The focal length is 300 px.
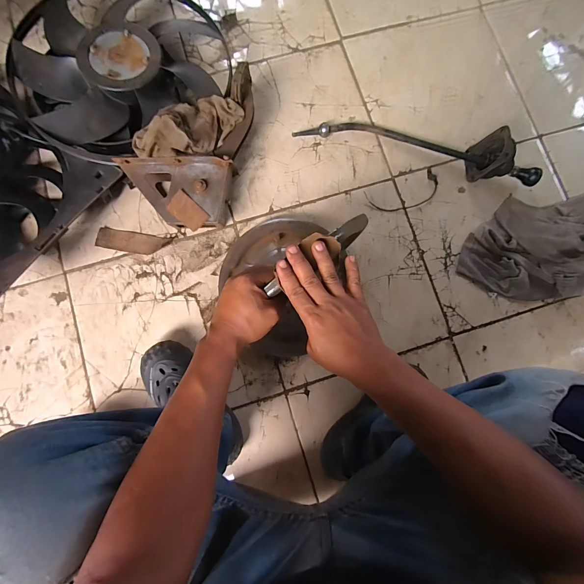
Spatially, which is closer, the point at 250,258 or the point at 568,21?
the point at 250,258

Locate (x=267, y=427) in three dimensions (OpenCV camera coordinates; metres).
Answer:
(-0.053, 0.293, 0.652)

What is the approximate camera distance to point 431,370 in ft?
2.219

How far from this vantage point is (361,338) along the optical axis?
0.329 meters

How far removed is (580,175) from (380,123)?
508mm

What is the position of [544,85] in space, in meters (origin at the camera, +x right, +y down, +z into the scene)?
(0.631, -0.514, 0.749)

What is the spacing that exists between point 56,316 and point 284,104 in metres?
0.727

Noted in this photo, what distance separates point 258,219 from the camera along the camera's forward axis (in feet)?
2.346

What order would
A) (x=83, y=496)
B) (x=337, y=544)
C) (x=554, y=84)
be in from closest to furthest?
1. (x=83, y=496)
2. (x=337, y=544)
3. (x=554, y=84)

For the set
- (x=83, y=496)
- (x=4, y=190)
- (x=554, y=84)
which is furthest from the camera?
(x=554, y=84)

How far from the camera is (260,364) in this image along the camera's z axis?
0.672 metres

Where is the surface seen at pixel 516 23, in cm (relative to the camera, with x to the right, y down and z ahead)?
(57.1, -68.4, 76.7)

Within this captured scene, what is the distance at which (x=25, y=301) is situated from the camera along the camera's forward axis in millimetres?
673

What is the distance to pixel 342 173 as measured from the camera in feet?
2.400

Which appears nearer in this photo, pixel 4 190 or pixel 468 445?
pixel 468 445

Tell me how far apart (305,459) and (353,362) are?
42.3 cm

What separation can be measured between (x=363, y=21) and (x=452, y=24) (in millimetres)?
227

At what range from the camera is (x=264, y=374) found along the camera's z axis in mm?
668

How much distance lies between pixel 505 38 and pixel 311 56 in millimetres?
499

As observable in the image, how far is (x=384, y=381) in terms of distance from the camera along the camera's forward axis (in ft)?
1.018

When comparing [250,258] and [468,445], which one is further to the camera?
[250,258]

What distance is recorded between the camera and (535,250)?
0.679 m

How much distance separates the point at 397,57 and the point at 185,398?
91.0cm
